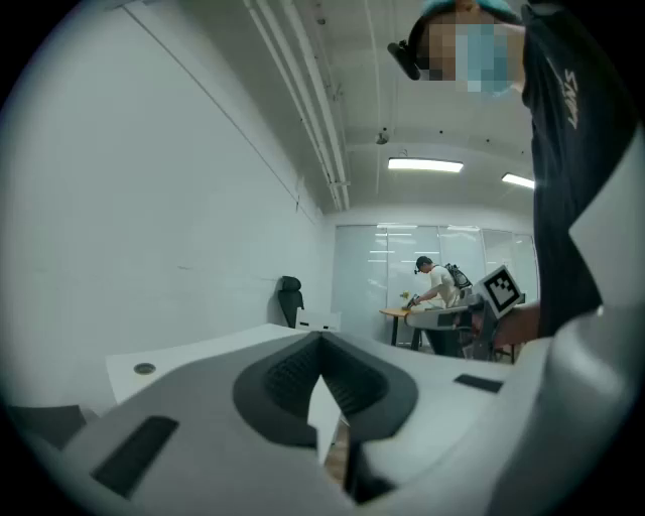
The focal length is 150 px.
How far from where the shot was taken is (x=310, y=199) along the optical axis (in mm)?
2486

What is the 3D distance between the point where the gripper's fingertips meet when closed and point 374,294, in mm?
2902

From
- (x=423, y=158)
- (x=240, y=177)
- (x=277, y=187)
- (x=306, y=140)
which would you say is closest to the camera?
(x=240, y=177)

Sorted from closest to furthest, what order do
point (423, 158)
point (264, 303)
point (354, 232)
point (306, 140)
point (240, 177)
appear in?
point (240, 177)
point (264, 303)
point (423, 158)
point (306, 140)
point (354, 232)

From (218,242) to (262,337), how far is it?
0.642 m

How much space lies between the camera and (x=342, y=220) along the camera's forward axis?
316.2 centimetres

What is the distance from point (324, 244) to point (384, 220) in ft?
4.434

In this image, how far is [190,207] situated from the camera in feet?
2.172

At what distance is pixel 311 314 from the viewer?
116.0 centimetres

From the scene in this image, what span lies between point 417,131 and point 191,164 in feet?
10.230

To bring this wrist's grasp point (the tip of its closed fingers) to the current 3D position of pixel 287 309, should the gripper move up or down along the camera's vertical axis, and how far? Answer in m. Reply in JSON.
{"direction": "down", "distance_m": 0.454}

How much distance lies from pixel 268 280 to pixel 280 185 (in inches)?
40.50

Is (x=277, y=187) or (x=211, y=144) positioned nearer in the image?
(x=211, y=144)

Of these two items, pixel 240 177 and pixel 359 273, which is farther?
pixel 359 273

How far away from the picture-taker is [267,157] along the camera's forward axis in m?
1.284

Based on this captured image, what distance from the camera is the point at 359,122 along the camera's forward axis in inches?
77.10

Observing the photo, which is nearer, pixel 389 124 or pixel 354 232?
pixel 389 124

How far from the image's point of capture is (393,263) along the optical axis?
109.01 inches

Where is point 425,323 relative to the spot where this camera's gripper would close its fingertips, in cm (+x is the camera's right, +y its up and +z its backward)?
(15.6, -4.7, -8.9)

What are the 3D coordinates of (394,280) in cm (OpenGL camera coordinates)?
(140.7, -41.9, -270.5)

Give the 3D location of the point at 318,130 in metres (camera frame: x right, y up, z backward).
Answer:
(-0.016, 1.426, -1.395)

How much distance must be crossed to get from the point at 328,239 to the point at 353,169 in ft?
5.437

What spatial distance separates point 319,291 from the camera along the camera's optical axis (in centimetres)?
297.5

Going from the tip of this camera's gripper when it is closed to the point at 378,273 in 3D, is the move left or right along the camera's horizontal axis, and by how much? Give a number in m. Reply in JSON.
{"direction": "right", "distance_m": 1.106}

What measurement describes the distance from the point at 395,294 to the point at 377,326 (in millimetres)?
680

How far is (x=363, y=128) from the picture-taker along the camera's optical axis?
81.44 inches

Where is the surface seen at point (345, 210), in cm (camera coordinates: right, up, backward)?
(53.6, 105.4, -318.3)
